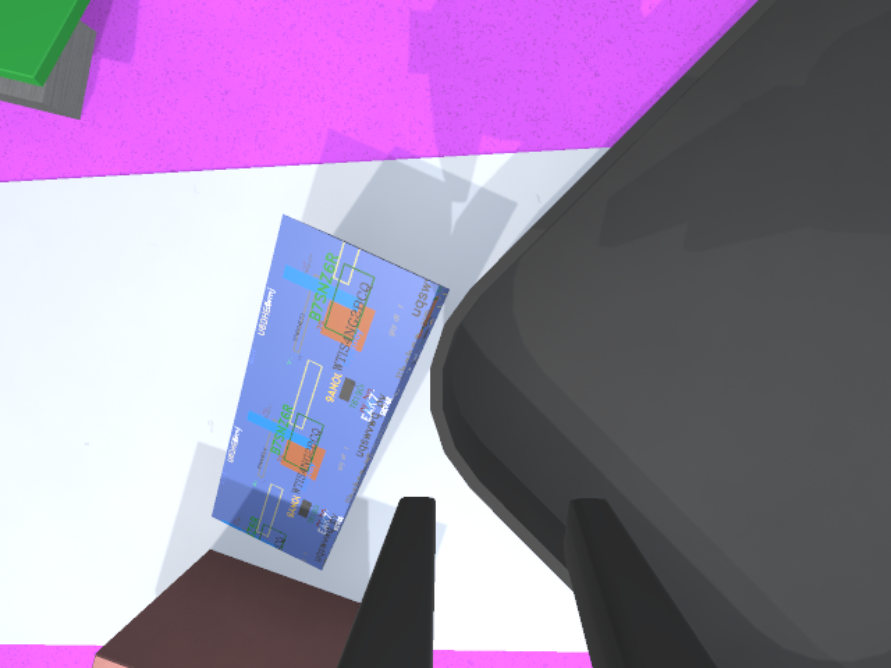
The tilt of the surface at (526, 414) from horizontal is 0 degrees.
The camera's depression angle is 84 degrees.
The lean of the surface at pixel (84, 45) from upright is 0 degrees.
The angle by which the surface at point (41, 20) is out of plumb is 71 degrees.
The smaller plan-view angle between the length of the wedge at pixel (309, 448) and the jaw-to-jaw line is 66 degrees.
